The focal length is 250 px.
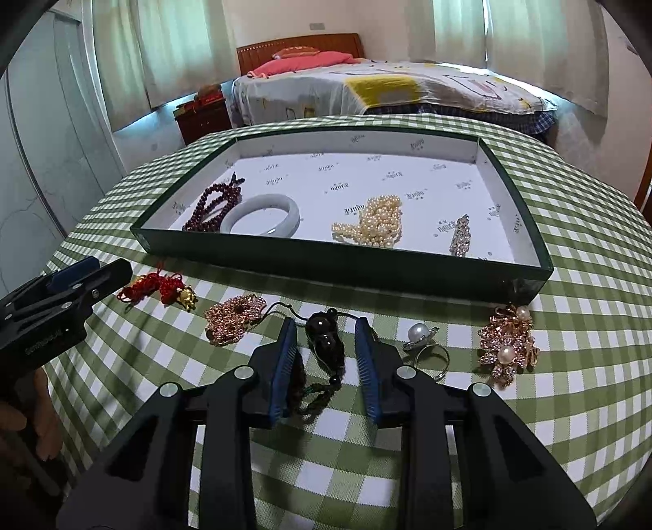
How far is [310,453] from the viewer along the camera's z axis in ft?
0.29

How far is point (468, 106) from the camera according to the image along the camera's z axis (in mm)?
618

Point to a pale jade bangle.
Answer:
[261, 215]

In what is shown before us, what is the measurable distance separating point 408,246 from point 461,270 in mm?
57

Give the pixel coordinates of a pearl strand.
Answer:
[373, 226]

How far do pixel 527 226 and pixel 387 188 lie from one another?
130 mm

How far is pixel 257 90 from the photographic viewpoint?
1144mm

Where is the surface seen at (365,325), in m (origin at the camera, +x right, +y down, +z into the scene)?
(0.018, 0.028, 0.109)

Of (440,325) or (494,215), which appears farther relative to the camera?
(494,215)

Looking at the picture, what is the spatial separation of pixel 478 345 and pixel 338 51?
294.9 centimetres

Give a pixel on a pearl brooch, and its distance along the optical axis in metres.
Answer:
(507, 343), 0.098 metres

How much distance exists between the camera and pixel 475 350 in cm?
11.1

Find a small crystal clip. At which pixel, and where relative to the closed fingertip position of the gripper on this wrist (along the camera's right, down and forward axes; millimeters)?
(461, 235), offset (95, -56, 30)

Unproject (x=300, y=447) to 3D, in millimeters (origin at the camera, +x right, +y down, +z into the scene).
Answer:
(-11, 84, 92)

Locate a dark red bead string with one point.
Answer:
(212, 206)

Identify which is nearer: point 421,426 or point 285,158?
point 421,426

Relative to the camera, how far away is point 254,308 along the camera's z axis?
0.479 feet

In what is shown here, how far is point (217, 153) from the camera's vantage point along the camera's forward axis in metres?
0.29

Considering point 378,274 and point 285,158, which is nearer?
point 378,274

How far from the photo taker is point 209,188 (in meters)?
0.23

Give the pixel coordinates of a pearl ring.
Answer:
(424, 341)

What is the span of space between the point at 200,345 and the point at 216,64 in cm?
253.2

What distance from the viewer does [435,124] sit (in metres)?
0.41
